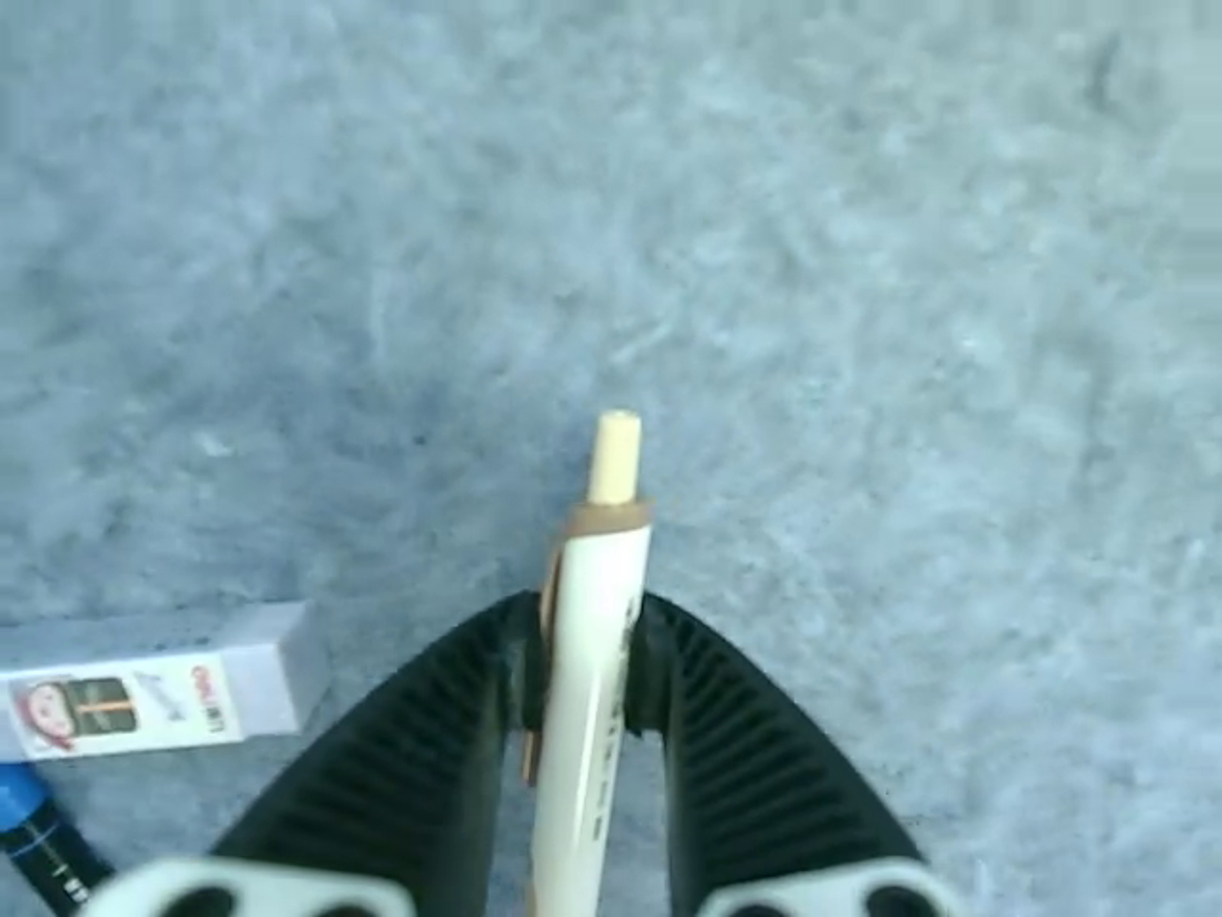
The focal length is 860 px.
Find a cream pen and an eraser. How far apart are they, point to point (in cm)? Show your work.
Cream pen: at (606, 486), depth ≈ 12.1 cm
Eraser: at (155, 696), depth ≈ 12.7 cm
Gap across the image ≈ 7.3 cm
Depth gap = 12.7 − 12.1 = 0.6 cm
Distance = √(gap across the image² + depth gap²) = √(7.3² + 0.6²) = 7.3 cm
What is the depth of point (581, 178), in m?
0.113
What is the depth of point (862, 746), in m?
0.144
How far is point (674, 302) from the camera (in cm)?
11.8
